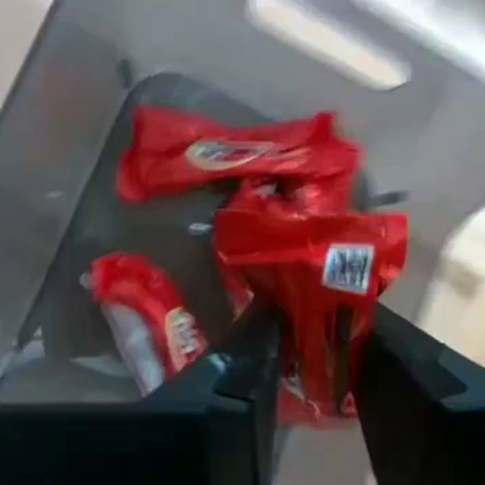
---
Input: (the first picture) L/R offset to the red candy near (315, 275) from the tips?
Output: Left 3 millimeters.
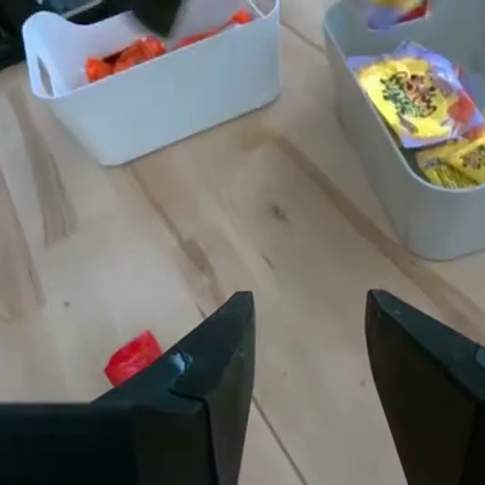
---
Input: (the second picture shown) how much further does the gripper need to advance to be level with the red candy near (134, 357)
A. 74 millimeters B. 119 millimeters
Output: B.
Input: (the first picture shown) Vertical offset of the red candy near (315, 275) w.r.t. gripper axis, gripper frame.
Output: Up 20 millimeters.
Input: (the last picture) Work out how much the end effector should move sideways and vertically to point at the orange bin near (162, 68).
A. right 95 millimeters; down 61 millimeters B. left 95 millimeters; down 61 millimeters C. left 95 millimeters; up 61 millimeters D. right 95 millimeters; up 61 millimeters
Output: C.
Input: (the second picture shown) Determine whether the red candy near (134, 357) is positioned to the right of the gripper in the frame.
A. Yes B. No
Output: B.
